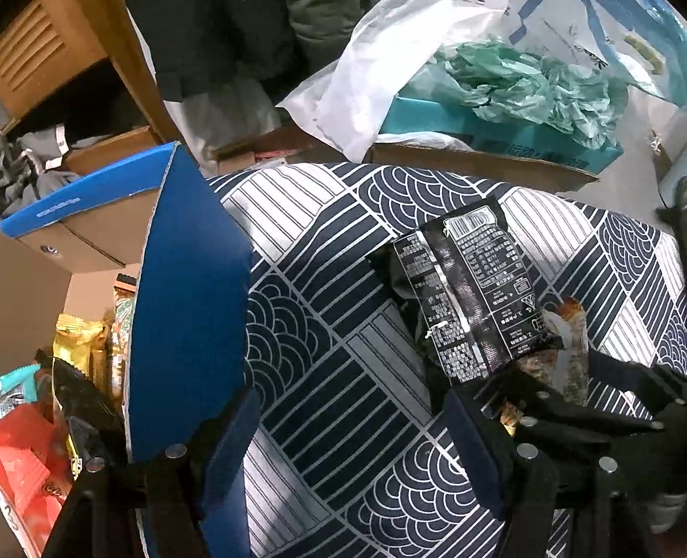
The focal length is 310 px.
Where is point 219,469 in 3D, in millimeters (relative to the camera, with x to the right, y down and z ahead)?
(-35, 52, 68)

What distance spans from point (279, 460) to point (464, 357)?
0.120 m

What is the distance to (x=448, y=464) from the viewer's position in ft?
0.507

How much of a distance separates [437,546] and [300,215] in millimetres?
243

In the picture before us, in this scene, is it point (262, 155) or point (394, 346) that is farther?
point (262, 155)

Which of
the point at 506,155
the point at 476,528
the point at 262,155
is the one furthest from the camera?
the point at 262,155

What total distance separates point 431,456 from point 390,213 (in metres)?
0.157

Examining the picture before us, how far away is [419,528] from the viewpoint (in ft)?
0.451

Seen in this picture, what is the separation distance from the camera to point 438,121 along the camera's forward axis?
0.893 feet

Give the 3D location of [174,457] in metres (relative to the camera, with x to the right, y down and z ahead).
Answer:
(-0.047, 0.047, 0.064)

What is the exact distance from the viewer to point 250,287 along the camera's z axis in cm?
20.0

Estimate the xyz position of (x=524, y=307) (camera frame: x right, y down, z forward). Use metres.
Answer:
(0.093, 0.013, 0.138)

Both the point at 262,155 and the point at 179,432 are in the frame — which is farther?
the point at 262,155

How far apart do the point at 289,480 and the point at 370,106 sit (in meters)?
0.321

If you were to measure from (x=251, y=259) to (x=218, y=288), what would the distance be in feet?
0.187

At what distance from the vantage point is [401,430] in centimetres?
15.8

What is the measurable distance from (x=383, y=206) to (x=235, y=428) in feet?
0.533

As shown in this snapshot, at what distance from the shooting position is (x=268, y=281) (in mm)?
197

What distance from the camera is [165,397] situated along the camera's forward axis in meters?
0.091

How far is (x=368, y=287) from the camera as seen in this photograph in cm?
18.2

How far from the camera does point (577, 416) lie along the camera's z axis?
0.086 meters

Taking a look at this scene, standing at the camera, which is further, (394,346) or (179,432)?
(394,346)

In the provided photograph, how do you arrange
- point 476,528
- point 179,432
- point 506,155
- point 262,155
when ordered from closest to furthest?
point 179,432, point 476,528, point 506,155, point 262,155
